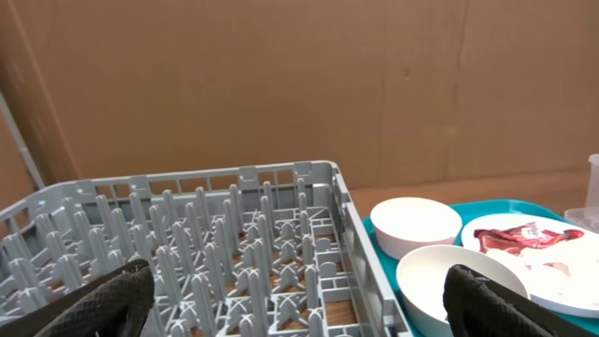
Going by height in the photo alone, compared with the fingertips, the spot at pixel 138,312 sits lower.
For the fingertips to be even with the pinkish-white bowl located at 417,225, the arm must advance 287 mm.
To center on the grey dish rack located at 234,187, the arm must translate left.
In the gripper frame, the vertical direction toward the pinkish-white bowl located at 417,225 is down.
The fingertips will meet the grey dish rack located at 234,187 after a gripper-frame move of 103 mm left, 162 mm down and 343 mm forward.
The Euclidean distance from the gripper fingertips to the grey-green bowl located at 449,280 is 47 mm.
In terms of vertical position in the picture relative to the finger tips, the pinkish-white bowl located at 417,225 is further up.
